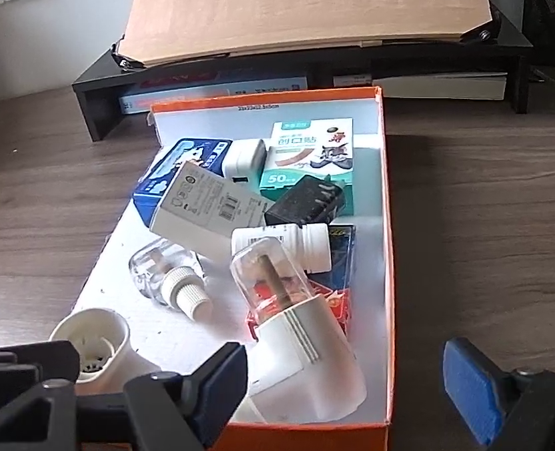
How far back from the lens is the spot at (435, 127)? 45.3 centimetres
Who's farther from the camera here, the spot at (301, 166) or the pen cup at (552, 13)? The pen cup at (552, 13)
does the camera sit more than 78 centimetres from the spot at (84, 94)
(Y/N) N
Checking: how far is the spot at (427, 108) from my camera right now? 48.2 centimetres
At what distance from the camera does the spot at (149, 261) appear? 32.6 centimetres
At what distance from the camera does the spot at (371, 323) appear? 28.7 centimetres
Judging from the image, how far is the spot at (427, 108) from the pen cup at (552, 13)? 22.3 centimetres
